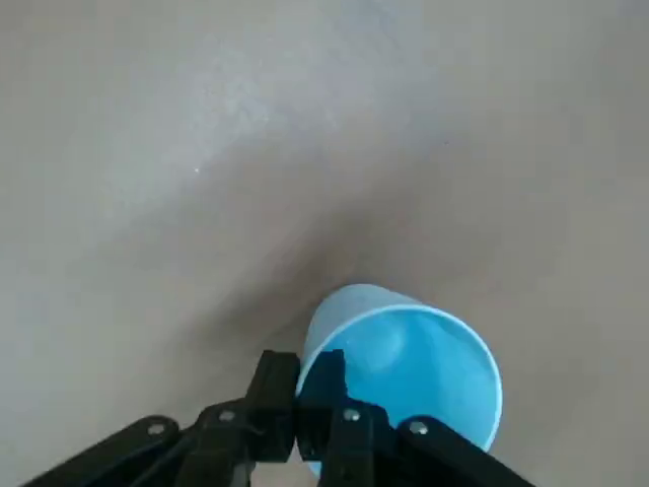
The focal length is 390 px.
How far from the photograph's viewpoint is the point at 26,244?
0.636ft

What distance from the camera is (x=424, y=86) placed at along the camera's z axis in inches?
8.03

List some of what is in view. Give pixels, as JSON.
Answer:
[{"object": "blue IKEA cup", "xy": [405, 377]}]

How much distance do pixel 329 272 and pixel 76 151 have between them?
14.0 centimetres

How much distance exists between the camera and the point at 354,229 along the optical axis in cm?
21.4

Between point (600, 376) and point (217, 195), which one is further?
point (600, 376)

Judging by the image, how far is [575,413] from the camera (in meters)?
0.260

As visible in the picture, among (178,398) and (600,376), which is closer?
(178,398)

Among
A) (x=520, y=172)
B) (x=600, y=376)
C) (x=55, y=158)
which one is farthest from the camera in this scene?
(x=600, y=376)

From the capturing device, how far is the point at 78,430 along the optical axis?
21.7 centimetres

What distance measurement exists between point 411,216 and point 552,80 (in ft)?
0.350

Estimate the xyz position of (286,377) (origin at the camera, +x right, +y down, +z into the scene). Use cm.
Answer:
(-1.3, 4.3, 12.8)

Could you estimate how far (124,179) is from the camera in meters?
0.194

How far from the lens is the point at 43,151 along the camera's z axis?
0.613 ft

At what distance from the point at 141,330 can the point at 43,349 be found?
0.168 feet

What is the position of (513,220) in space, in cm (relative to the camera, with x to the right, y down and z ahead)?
(10.7, -1.6, 22.6)

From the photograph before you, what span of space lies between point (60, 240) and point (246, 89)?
4.75 inches

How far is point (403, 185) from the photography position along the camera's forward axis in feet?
0.698
